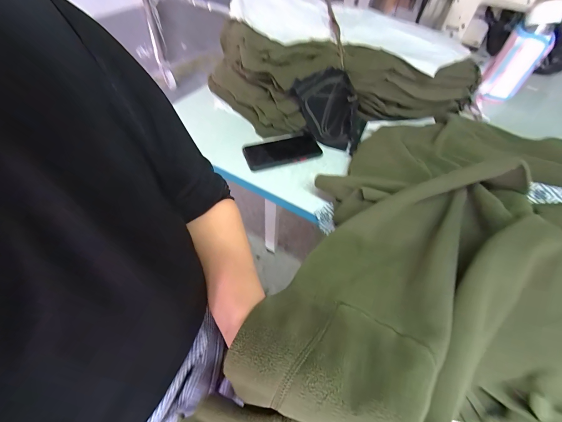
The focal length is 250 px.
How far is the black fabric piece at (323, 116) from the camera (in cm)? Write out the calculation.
Endpoints: (316, 72), (350, 154)
Actual span ≈ 18.9 cm
Apparent span = √((350 - 316)² + (154 - 72)²) = 89 px
Depth = focal length × actual span / apparent span = 250 × 18.9 / 89 = 53.1 cm
